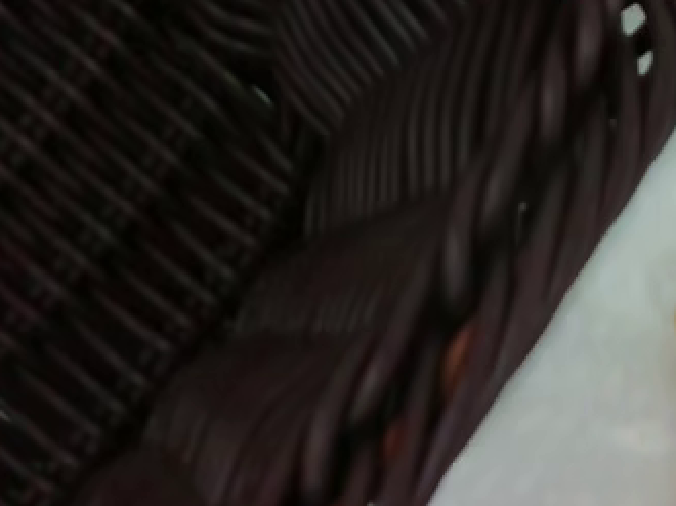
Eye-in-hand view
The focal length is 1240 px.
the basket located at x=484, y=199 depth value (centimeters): 12.6
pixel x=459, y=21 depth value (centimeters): 16.2
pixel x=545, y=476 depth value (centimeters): 21.5
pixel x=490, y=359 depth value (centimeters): 12.1
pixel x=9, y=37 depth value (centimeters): 22.2
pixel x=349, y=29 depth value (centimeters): 19.0
